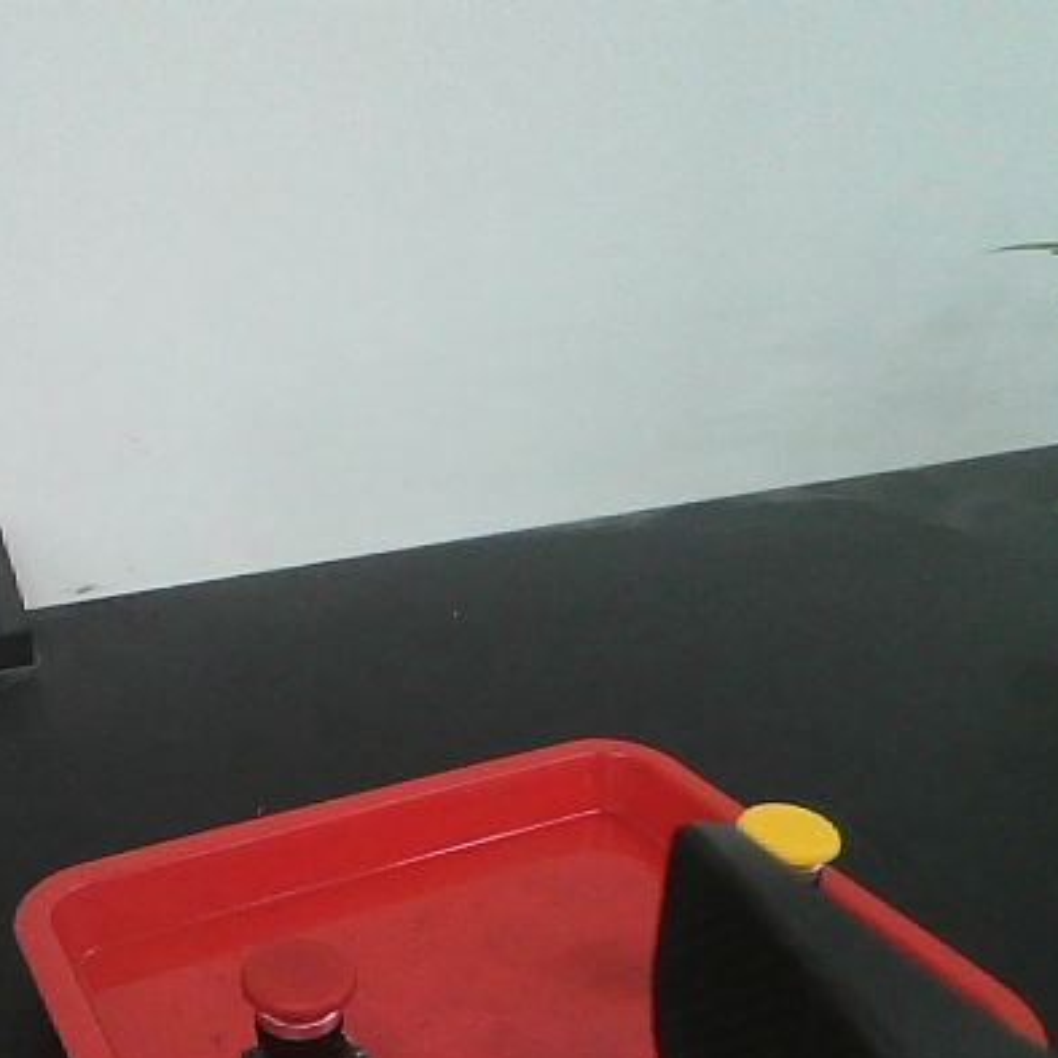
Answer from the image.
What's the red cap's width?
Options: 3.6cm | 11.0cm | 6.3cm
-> 3.6cm
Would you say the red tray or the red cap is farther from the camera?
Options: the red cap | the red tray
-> the red tray
